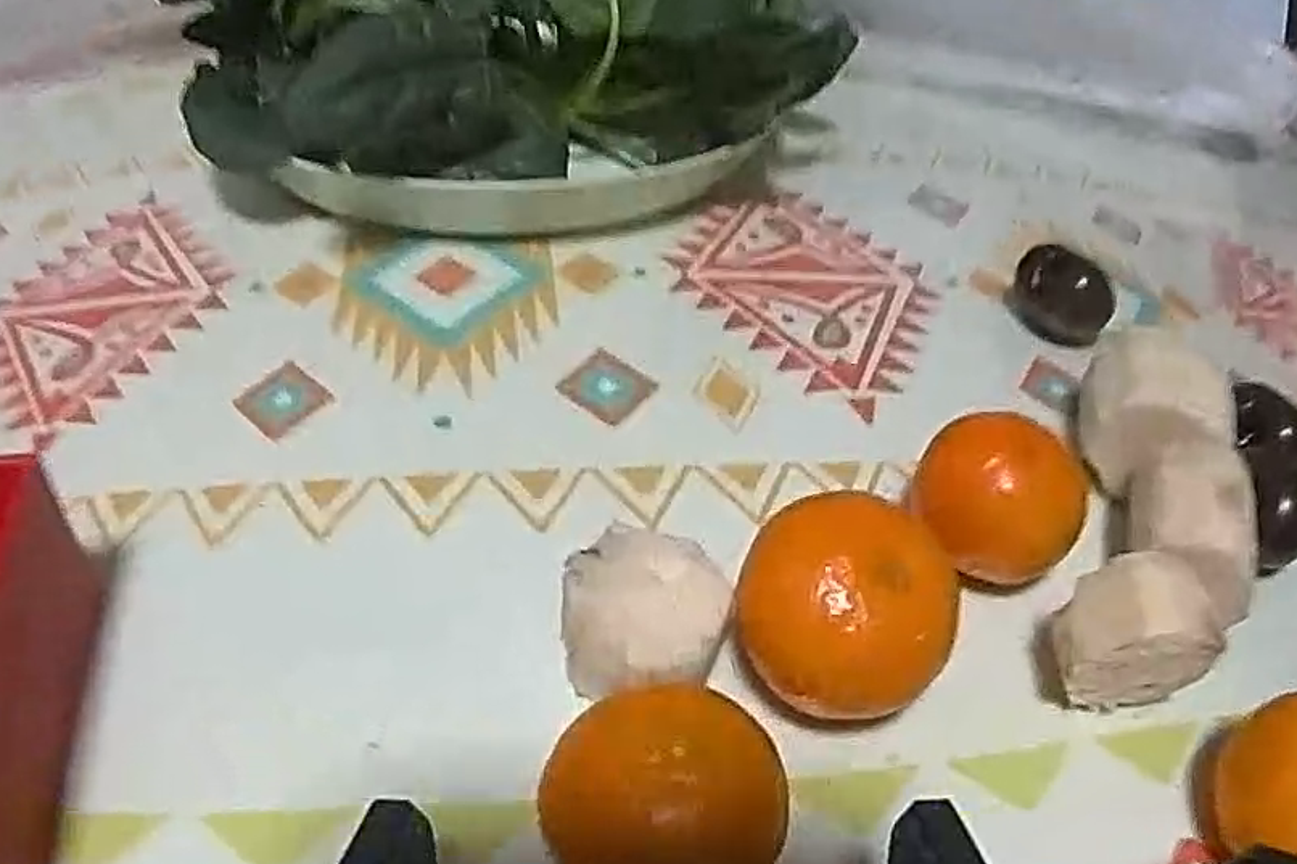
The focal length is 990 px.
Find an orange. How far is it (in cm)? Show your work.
Position in the image: (845, 594)
Edges: (847, 491), (847, 720)
Apparent size = 720 - 491 = 229 px
Physical size ≈ 3.5 cm
Distance from the camera = focal length · physical size / apparent size = 990 · 3.5 / 229 = 15.1 cm
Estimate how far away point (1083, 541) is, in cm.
19.8
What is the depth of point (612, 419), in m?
0.205
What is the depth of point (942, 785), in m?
0.157
